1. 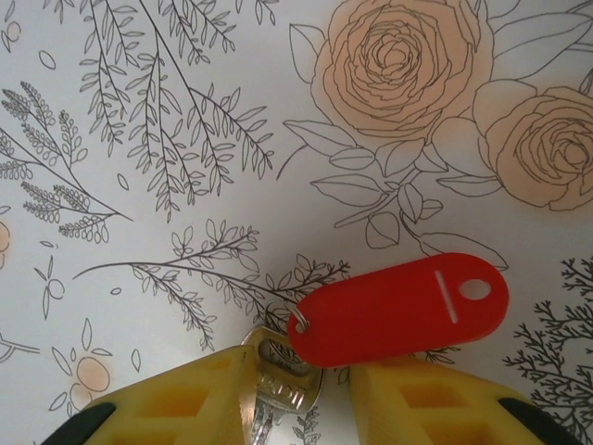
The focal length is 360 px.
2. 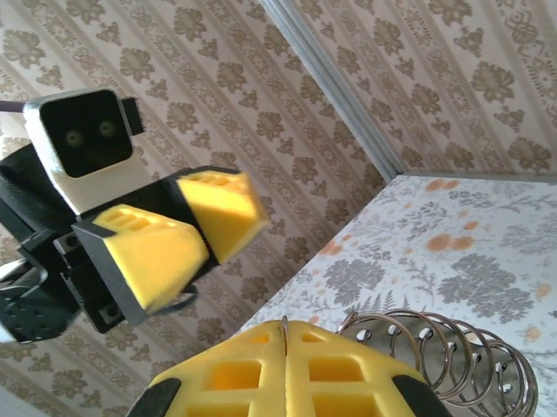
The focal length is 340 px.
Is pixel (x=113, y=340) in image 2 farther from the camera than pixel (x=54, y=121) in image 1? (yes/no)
yes
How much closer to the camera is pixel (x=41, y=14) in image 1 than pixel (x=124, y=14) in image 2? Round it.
22 in
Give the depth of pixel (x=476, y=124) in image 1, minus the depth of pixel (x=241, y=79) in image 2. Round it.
-27 in
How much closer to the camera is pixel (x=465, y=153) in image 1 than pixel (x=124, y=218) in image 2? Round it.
3 in
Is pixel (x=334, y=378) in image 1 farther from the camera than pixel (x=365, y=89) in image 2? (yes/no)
no
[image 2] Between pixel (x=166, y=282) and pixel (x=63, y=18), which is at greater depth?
pixel (x=63, y=18)
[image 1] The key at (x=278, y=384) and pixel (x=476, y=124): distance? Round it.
3 in
